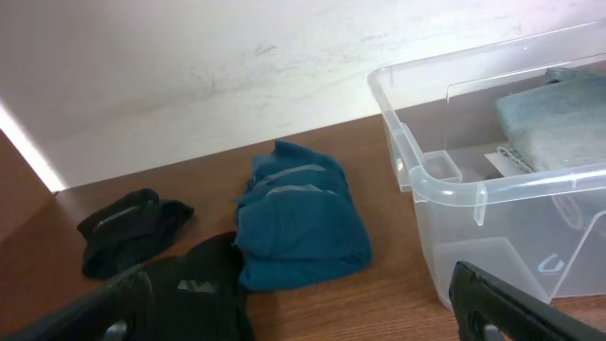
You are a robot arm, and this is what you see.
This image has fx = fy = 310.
In the photo, the garment at pixel column 129, row 230 is found to the left of the gripper.
The forward distance from the fingertips along the tool axis to the blue cloth at pixel column 301, row 240 is 5.9 inches.
To be in line with the container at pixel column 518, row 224, the fingertips should slide 5.0 inches right.
Along the gripper's pointing direction, the container lies ahead of the fingertips by 3.0 inches.
